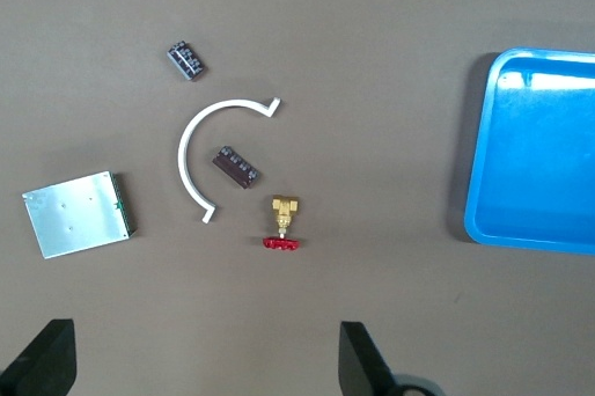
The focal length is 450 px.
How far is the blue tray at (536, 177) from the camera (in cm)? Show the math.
Real size ≈ 26.2 cm
Edge pixels: (532, 248), (549, 51)
Size in pixels = √((549 − 532)² + (248 − 51)²) = 198 px
Distance from the camera = focal length × real size / size in pixels = 450 × 26.2 / 198 = 59.5 cm
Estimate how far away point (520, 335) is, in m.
0.661
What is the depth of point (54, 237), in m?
0.632
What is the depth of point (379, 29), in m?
0.605
